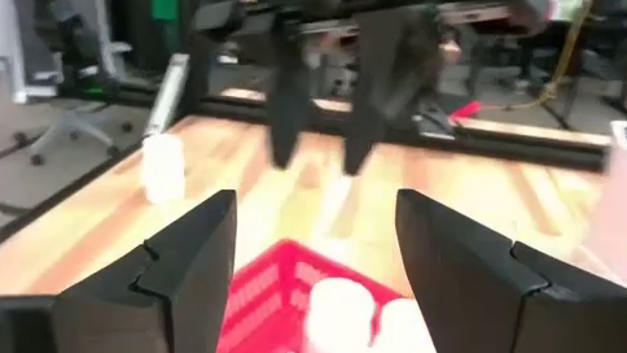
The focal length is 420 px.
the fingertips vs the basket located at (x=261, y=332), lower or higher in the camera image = Higher.
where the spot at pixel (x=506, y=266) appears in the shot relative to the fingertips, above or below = Below.
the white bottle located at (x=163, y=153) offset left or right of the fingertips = Left: 14.3 centimeters.
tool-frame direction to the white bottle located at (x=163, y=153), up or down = Down.
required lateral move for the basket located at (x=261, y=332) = Left.
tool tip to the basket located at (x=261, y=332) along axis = 14.1 centimeters.
